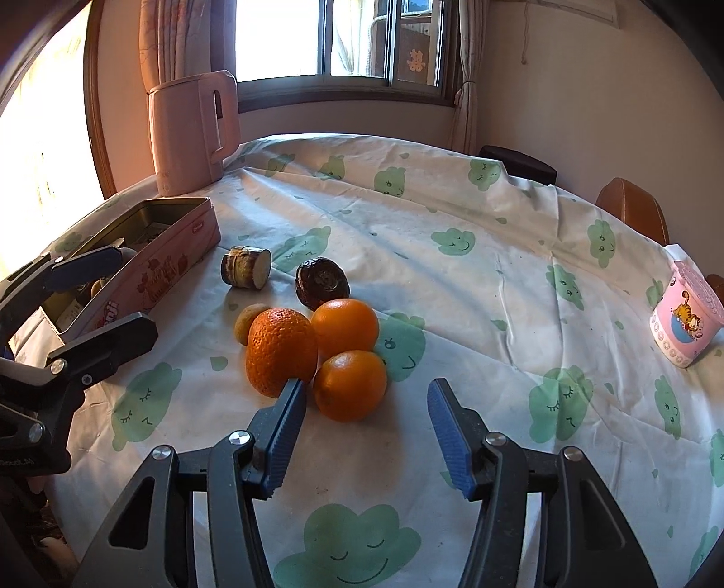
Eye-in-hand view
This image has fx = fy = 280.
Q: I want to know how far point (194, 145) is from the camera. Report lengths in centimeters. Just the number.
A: 33.8
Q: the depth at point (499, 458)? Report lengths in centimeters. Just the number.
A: 6.4
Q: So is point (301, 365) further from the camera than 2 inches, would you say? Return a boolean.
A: true
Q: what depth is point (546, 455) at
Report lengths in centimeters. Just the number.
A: 6.6
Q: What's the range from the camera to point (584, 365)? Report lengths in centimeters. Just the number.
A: 15.3
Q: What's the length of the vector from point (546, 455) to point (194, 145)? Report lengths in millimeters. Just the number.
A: 544
